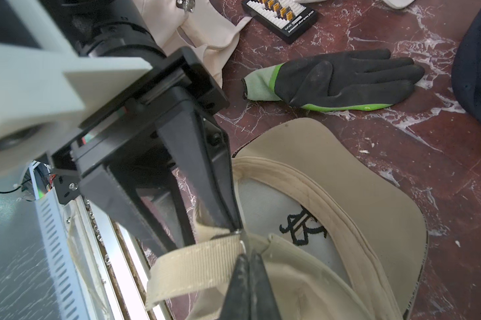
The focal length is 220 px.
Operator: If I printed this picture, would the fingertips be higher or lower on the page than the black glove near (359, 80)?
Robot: The fingertips are lower in the picture.
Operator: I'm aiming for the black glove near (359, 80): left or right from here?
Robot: Confirmed: right.
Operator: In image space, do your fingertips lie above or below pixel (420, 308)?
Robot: The fingertips appear above pixel (420, 308) in the picture.
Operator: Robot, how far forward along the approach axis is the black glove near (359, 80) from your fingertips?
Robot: Roughly 252 mm.
